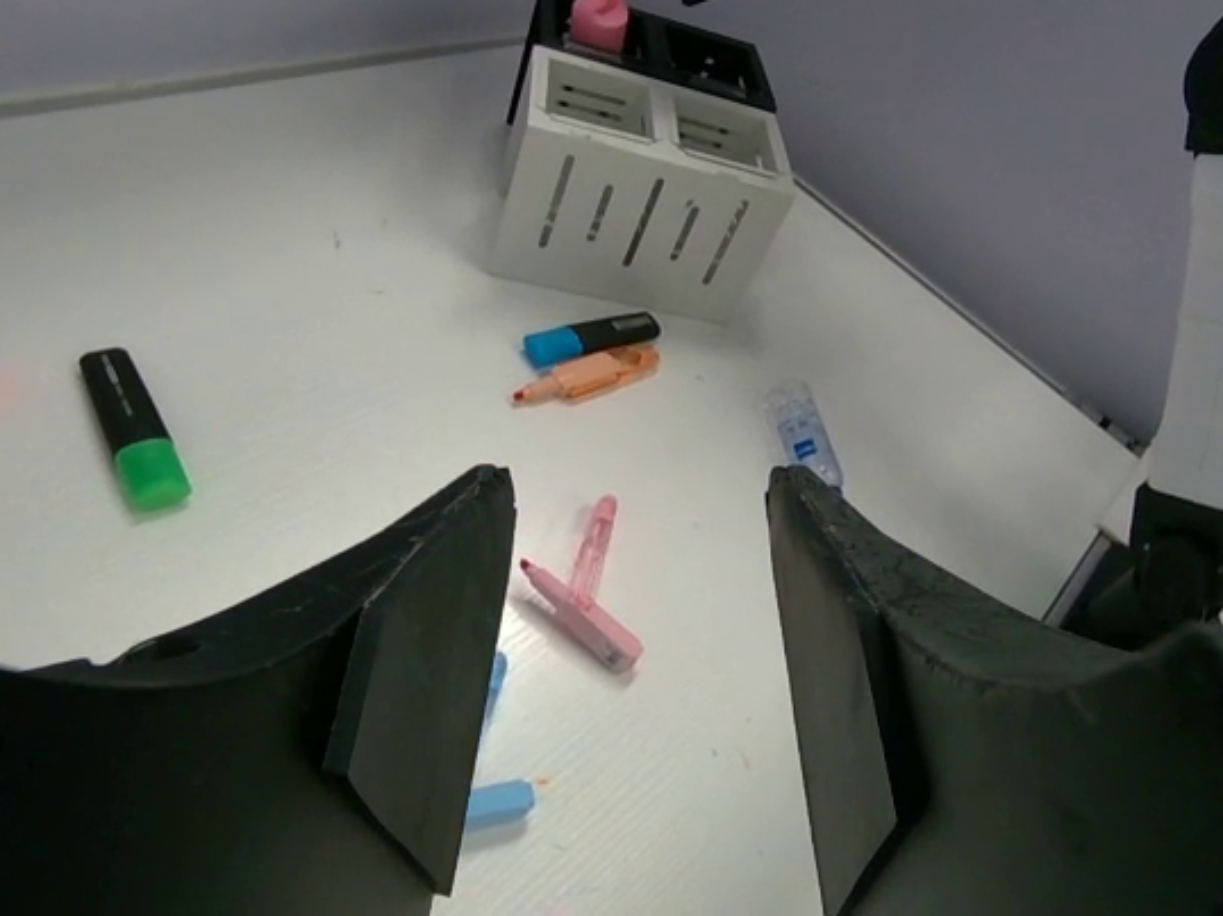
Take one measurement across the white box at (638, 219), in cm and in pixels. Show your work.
True size ≈ 15.7 cm
Opposite edges: (618, 300), (672, 87)
Size in pixels = sqrt((672 - 618)^2 + (300 - 87)^2) = 220 px
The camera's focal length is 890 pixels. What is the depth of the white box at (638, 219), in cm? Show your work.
Depth = focal length * true size / size in pixels = 890 * 15.7 / 220 = 63.5 cm
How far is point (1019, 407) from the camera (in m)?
0.756
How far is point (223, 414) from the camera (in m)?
0.482
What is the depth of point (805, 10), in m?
0.869
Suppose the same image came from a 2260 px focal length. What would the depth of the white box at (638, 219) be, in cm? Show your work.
Depth = focal length * true size / size in pixels = 2260 * 15.7 / 220 = 161.3 cm
